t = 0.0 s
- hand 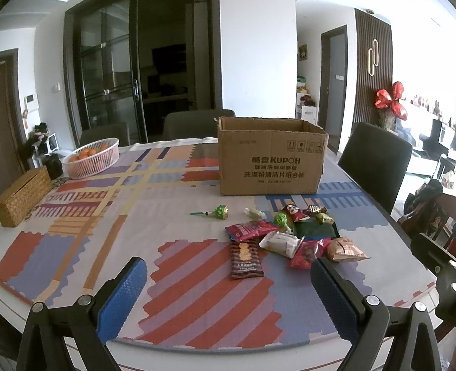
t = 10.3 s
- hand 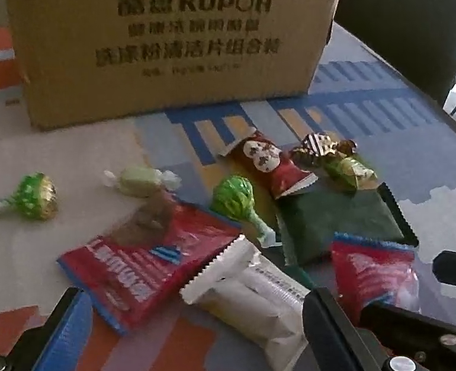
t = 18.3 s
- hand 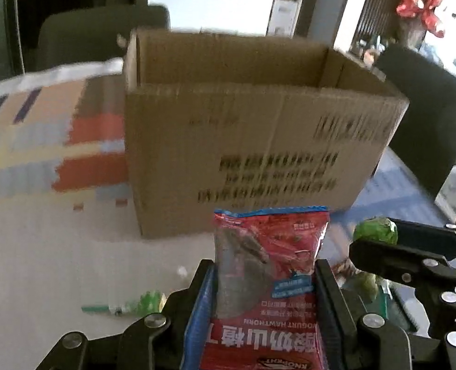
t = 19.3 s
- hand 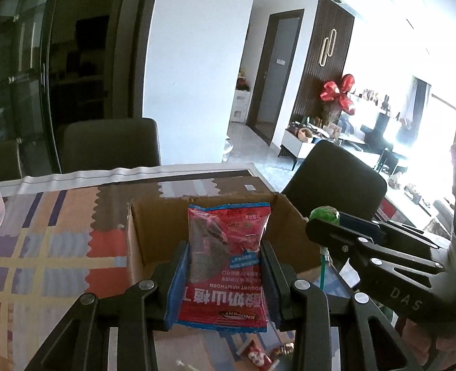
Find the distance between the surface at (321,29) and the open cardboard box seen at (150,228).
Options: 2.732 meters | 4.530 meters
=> 2.732 meters
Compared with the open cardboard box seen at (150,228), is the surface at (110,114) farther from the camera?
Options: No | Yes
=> Yes
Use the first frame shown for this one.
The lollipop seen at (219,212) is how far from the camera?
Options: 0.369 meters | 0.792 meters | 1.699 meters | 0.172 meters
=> 0.369 meters
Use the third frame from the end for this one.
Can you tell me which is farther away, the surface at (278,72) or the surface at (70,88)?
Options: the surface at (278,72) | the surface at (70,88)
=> the surface at (278,72)
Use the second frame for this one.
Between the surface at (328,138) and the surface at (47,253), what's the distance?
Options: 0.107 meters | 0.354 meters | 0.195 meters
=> 0.195 meters
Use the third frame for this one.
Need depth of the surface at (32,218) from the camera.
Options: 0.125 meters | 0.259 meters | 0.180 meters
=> 0.259 meters
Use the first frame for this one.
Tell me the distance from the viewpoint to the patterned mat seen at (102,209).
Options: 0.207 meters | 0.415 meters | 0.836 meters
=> 0.415 meters
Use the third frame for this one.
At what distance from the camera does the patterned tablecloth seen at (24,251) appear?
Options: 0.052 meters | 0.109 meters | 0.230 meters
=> 0.230 meters
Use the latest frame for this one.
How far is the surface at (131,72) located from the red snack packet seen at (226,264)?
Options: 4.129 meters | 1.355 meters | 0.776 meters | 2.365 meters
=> 1.355 meters
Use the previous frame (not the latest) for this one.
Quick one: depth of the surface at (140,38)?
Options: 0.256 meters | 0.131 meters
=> 0.256 meters
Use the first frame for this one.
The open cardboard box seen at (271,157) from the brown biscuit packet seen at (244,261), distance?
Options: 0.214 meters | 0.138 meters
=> 0.214 meters
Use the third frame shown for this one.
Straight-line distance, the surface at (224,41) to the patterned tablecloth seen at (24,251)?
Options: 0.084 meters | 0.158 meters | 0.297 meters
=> 0.297 meters
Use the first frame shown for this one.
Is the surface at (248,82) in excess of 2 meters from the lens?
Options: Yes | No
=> No
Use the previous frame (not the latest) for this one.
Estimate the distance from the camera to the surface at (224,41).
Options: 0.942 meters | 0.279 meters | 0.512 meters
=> 0.279 meters
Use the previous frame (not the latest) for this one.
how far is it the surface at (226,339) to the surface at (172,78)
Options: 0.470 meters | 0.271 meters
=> 0.271 meters
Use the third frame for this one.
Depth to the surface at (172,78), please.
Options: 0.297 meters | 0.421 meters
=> 0.297 meters
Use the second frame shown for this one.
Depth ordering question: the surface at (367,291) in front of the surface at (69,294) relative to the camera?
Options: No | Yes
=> No
